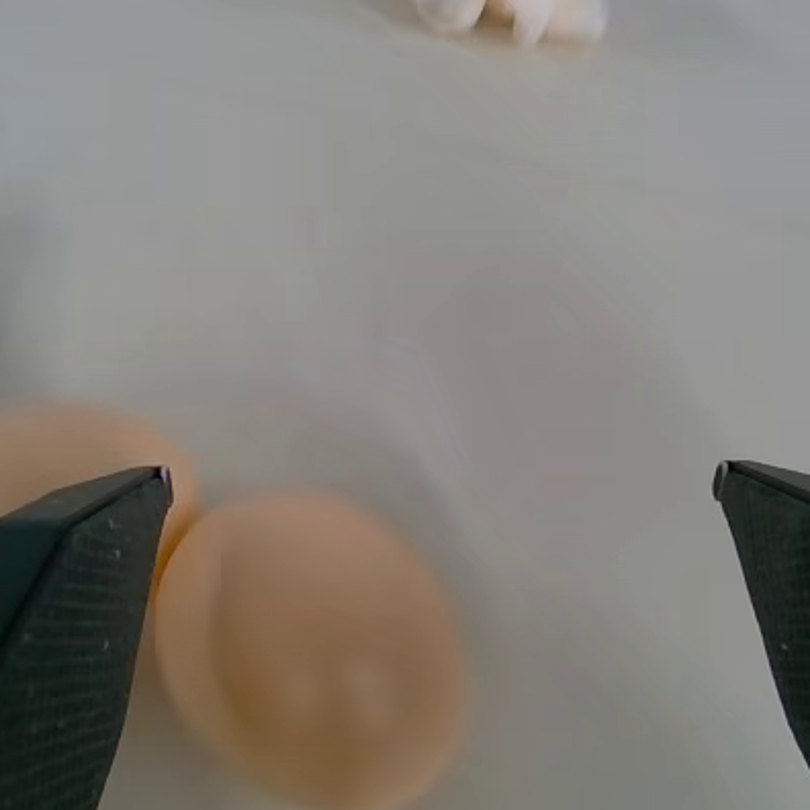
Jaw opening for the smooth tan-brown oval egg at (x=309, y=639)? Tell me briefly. Roughly 50 mm.
